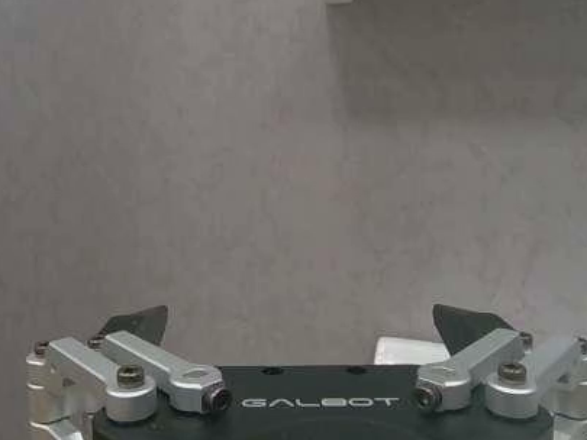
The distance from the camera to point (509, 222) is 0.59 metres.
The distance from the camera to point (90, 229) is 0.74 metres.
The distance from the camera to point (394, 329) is 0.65 metres.
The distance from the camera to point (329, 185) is 0.64 metres.
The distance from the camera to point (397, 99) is 0.60 metres.
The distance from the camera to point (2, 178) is 0.77 metres.
